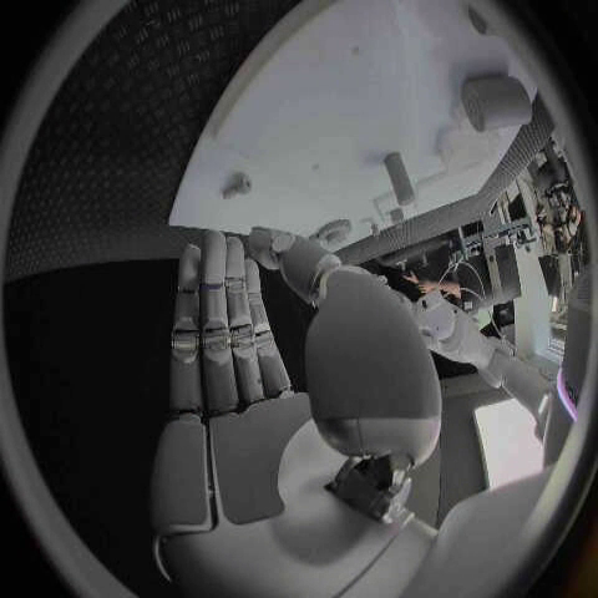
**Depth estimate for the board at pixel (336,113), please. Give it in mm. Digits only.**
78

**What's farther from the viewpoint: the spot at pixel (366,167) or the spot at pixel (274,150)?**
spot at pixel (366,167)

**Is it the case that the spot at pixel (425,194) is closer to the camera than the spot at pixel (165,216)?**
No.

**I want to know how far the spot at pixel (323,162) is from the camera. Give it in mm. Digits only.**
120

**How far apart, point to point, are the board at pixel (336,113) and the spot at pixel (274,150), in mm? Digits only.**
46

